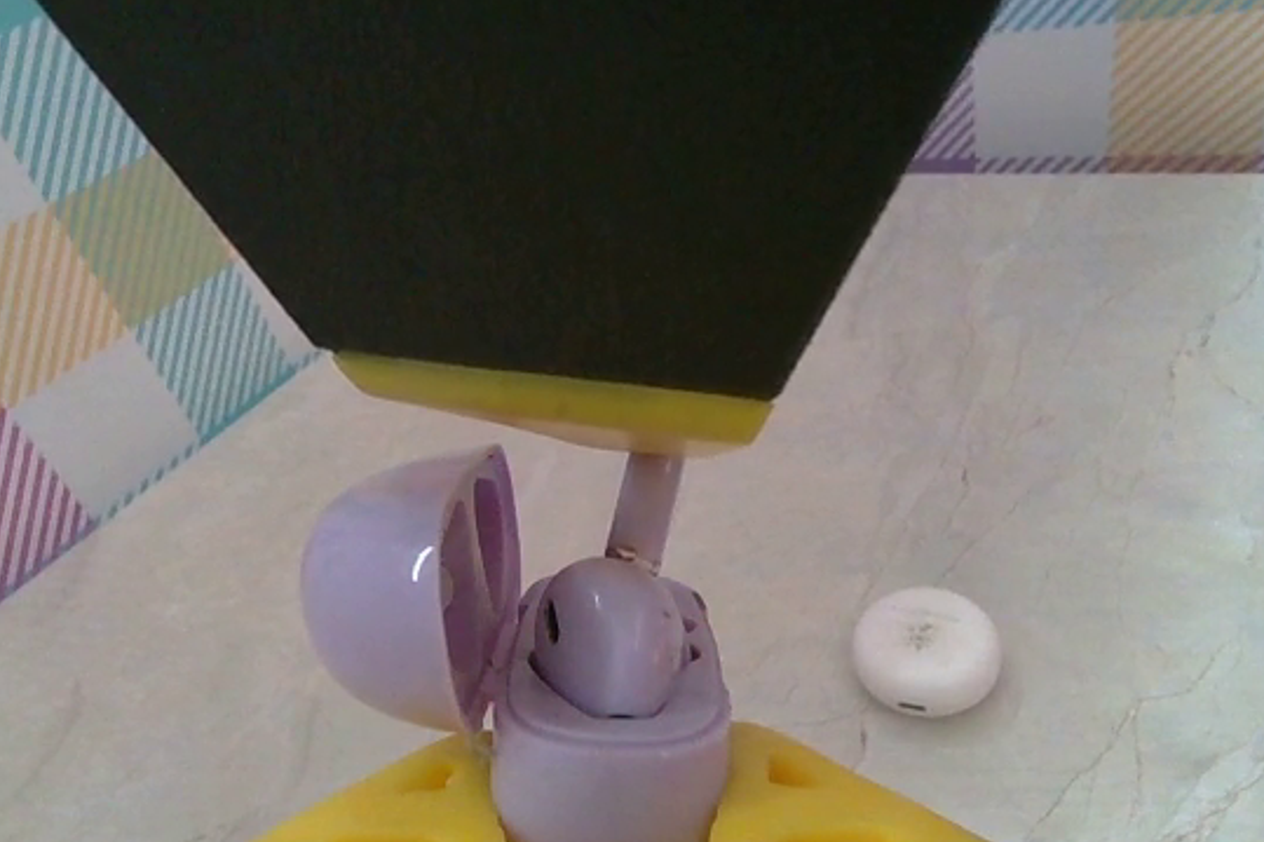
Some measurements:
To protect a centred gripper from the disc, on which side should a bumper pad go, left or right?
Right.
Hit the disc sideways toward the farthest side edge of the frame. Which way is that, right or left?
Left.
